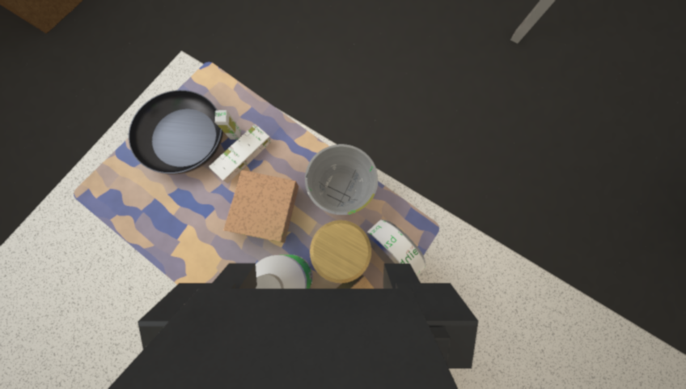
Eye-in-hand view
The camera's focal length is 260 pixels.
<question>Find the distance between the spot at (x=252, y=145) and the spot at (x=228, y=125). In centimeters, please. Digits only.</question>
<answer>4.5</answer>
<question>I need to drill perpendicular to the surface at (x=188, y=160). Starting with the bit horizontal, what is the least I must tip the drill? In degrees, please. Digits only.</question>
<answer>89</answer>
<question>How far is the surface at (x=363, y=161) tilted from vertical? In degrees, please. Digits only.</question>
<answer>18</answer>
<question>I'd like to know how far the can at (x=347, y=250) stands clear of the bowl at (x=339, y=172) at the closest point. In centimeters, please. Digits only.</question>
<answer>1.5</answer>
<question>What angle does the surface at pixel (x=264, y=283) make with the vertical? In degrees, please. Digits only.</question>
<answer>90</answer>
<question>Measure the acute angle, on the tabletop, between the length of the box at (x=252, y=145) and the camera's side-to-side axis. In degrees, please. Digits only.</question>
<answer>48</answer>
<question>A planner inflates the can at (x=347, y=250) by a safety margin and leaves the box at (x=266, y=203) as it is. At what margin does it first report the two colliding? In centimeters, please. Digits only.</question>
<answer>4.9</answer>
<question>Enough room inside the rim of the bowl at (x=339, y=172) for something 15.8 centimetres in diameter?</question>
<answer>no</answer>
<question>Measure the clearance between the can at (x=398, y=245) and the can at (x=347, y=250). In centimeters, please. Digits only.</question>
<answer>0.8</answer>
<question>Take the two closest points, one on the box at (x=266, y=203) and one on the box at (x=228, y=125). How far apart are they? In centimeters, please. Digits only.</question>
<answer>6.5</answer>
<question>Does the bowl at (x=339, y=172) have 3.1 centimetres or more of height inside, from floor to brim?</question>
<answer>yes</answer>
